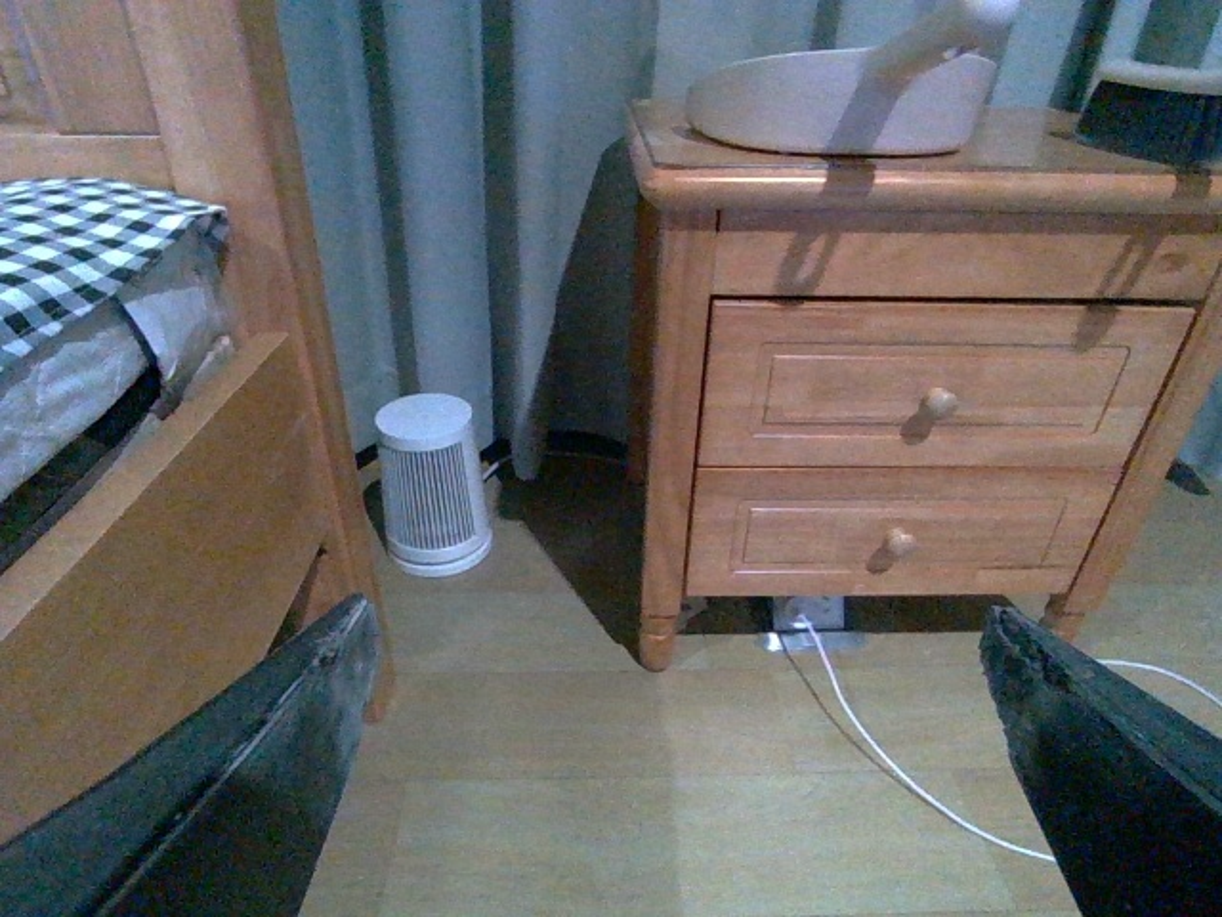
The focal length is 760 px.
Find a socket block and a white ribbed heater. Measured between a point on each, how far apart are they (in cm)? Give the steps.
Socket block: at (812, 616), depth ≈ 85.9 cm
White ribbed heater: at (434, 484), depth ≈ 86.5 cm
Gap across the image ≈ 45.3 cm
Depth gap = 86.5 − 85.9 = 0.6 cm
Straight-line distance = √(gap across the image² + depth gap²) = √(45.3² + 0.6²) = 45.3 cm
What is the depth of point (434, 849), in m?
0.638
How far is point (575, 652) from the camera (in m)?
0.823
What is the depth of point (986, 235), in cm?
55.8
